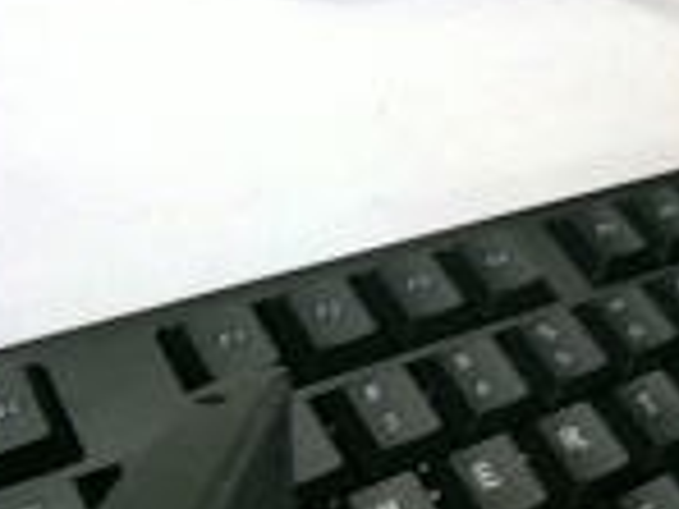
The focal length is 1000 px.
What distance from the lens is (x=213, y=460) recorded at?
0.259ft

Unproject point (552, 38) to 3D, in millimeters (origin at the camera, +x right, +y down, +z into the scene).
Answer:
(65, -64, 303)

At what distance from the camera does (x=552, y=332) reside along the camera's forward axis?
0.184 metres

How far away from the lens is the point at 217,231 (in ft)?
0.721

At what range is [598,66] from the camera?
0.297 metres

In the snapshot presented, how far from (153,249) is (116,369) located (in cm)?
5.2

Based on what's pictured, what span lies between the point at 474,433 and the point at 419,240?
1.79 inches

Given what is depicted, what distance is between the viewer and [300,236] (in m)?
0.223

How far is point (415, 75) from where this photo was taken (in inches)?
10.86

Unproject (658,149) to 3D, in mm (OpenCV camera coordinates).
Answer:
(89, -29, 274)

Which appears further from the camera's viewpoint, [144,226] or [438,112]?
[438,112]

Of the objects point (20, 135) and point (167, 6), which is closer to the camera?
point (20, 135)

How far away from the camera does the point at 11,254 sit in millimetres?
205

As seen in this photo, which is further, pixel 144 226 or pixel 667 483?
pixel 144 226

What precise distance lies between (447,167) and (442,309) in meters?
0.075

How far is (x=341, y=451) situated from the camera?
163 mm

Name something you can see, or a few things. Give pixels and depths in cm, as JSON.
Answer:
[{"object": "letter keys", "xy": [502, 488], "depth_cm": 15.8}]
